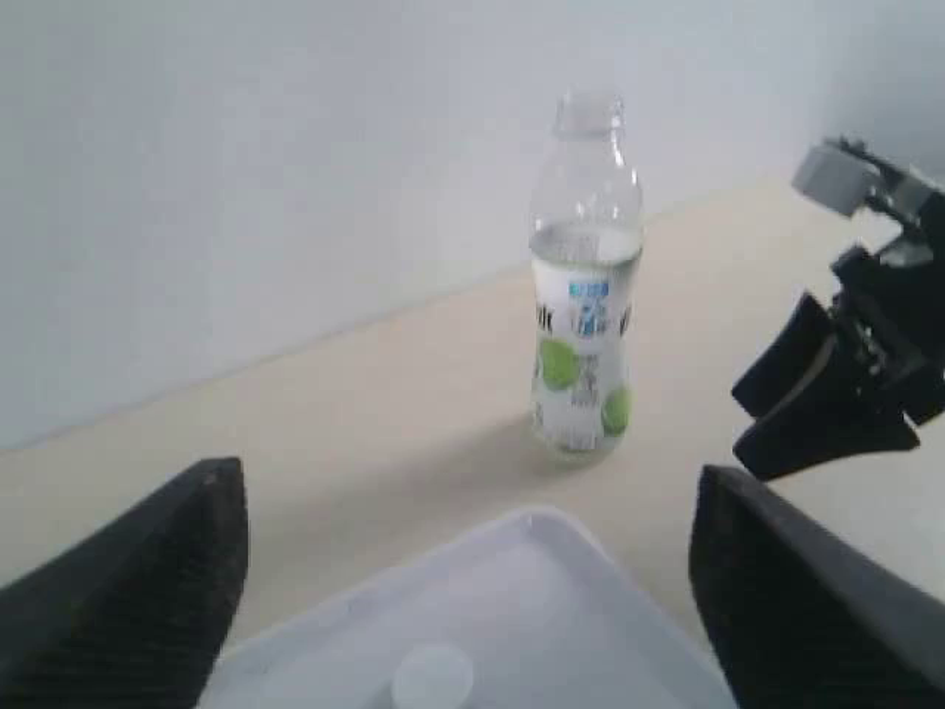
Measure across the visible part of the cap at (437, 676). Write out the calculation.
Real size ~ 3.9 cm
Edges: (393, 676), (473, 676)
Size in the image = 473 - 393 = 80 px
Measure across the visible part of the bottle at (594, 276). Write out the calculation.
Real size ~ 5.4 cm
Edges: (533, 276), (634, 276)
Size in the image = 634 - 533 = 101 px
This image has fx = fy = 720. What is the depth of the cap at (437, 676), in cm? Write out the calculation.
Distance from the camera = focal length * real size / size in the image = 720 * 3.9 / 80 = 35.1 cm
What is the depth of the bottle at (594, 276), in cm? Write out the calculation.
Distance from the camera = focal length * real size / size in the image = 720 * 5.4 / 101 = 38.5 cm
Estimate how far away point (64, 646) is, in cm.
6.9
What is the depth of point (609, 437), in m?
0.439
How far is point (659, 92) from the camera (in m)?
0.676
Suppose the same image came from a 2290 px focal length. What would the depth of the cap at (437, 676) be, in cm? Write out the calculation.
Distance from the camera = focal length * real size / size in the image = 2290 * 3.9 / 80 = 111.6 cm
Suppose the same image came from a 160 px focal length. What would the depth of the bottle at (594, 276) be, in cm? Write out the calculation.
Distance from the camera = focal length * real size / size in the image = 160 * 5.4 / 101 = 8.6 cm
